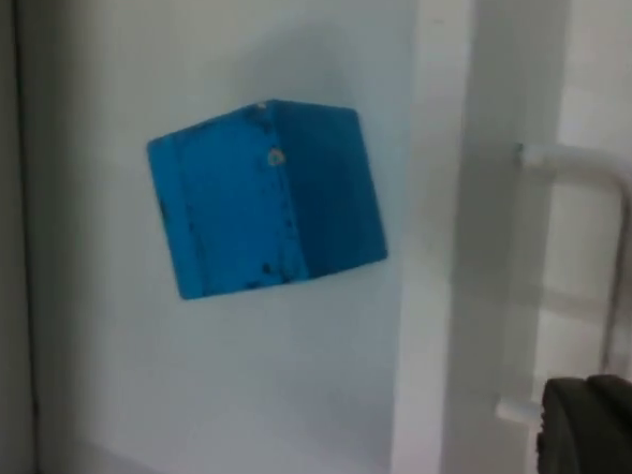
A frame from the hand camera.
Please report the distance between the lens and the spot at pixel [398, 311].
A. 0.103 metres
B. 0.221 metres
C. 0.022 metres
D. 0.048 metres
B
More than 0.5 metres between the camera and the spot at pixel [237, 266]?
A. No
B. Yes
A
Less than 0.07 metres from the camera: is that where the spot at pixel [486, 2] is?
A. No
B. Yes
A
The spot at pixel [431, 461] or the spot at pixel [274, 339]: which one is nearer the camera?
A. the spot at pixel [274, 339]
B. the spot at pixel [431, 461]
B
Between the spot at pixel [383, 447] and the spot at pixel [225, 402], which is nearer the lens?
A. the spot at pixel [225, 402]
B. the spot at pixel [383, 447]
B
